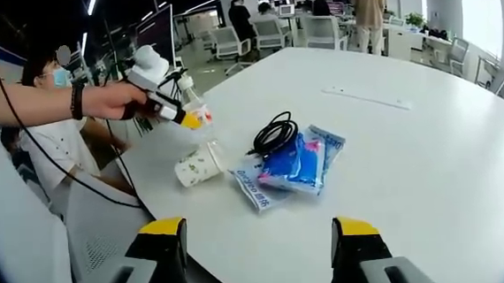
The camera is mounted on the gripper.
In this image, the depth of the paper cup is roughly 32 centimeters.
For the paper cup, the width is 5 centimeters.
